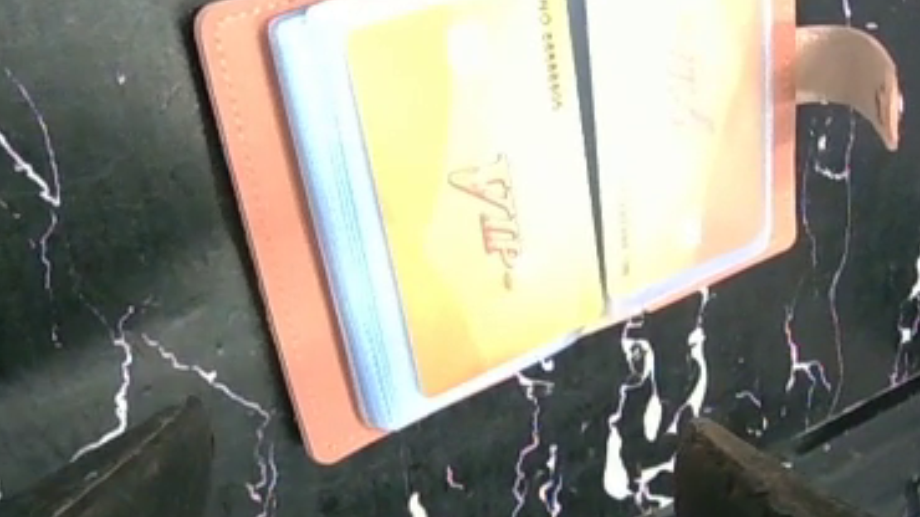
Relative to my gripper, is the card holder at (331, 155) on the left or the right? -> left
What left-right shift would put the TCP in line with the yellow-orange card at (463, 85), in millimetres? -> right by 4
how much further forward from the jaw tips to the yellow-orange card at (463, 85)
Measure in millimetres. -> 87
What's the approach-axis offset to the card holder at (331, 155) from the fingertips, in millimetres? -> 69
